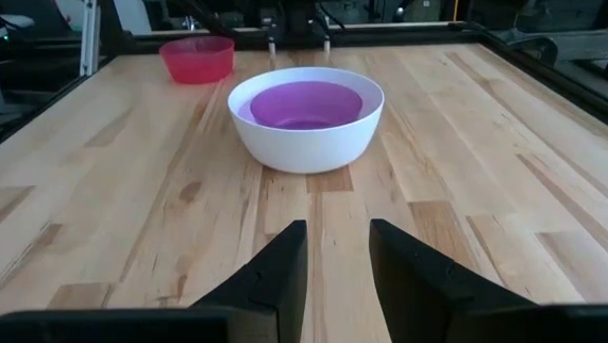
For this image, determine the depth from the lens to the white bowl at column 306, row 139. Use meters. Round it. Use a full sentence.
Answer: By my estimate, the white bowl at column 306, row 139 is 0.31 metres from the camera.
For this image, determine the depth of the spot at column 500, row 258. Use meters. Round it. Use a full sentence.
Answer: By my estimate, the spot at column 500, row 258 is 0.25 metres from the camera.
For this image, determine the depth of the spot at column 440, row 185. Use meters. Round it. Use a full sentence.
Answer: By my estimate, the spot at column 440, row 185 is 0.33 metres from the camera.
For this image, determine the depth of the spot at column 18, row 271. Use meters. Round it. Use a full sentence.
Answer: By my estimate, the spot at column 18, row 271 is 0.26 metres from the camera.
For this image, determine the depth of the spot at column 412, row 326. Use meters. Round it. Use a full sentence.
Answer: By my estimate, the spot at column 412, row 326 is 0.07 metres from the camera.
